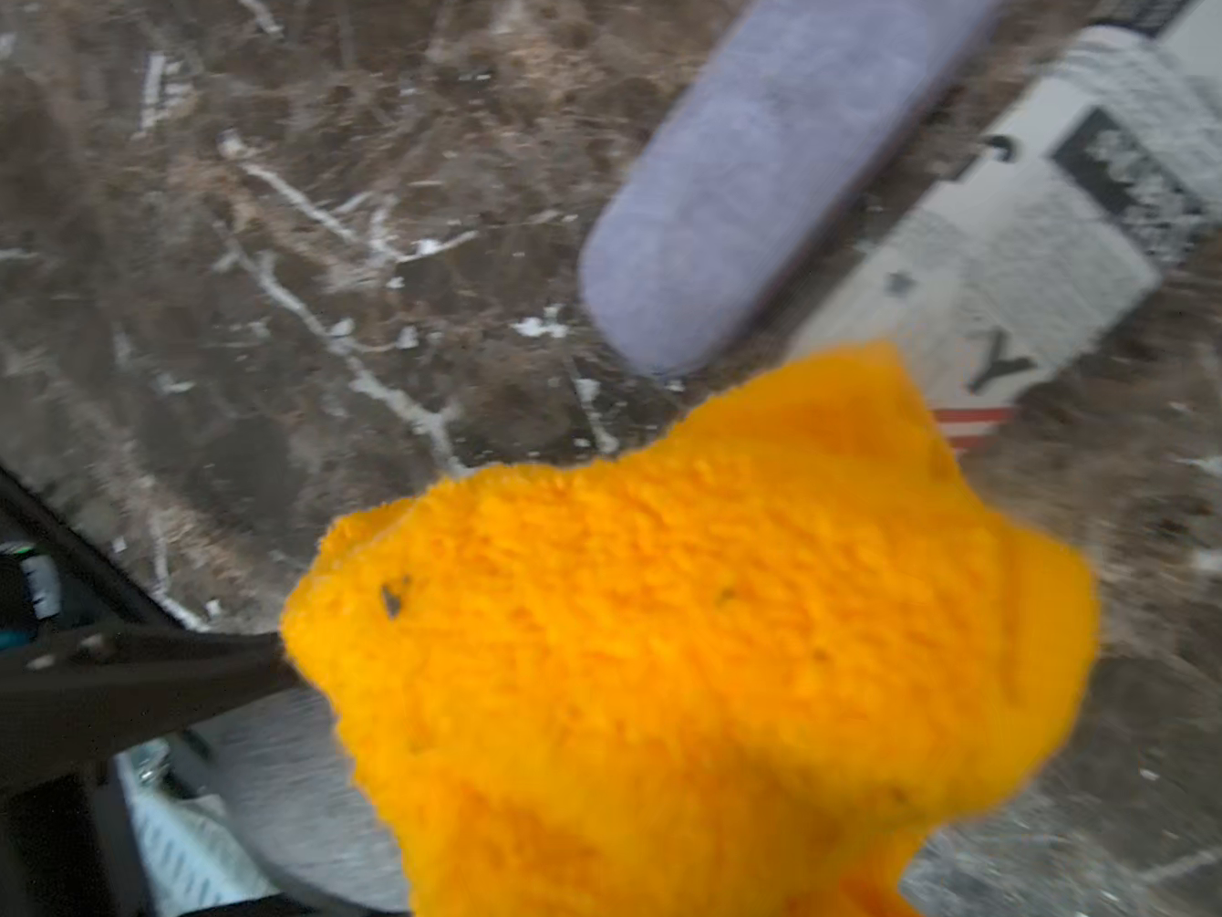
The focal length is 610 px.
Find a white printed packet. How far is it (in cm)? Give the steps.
Position in the image: (1073, 214)
Opposite edges: (1017, 100), (1182, 257)
Size in pixels = sqrt((1182 - 1017)**2 + (257 - 100)**2) = 228 px
Physical size ~ 5.8 cm
Depth = focal length * physical size / size in pixels = 610 * 5.8 / 228 = 15.5 cm
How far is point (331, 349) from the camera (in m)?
0.30
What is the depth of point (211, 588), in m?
0.34
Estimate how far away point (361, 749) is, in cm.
7.3
